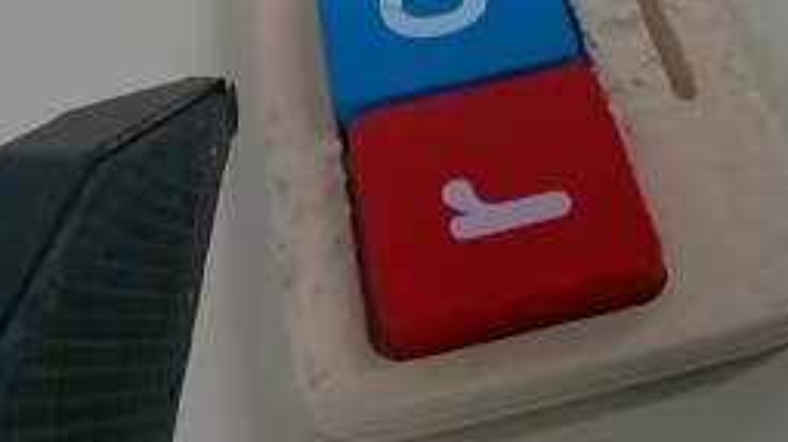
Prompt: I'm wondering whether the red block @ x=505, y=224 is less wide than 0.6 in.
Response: no

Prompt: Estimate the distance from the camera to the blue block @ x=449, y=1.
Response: The depth is 6.3 in.

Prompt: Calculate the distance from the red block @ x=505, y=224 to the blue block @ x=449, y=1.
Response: Estimated: 1.4 in.

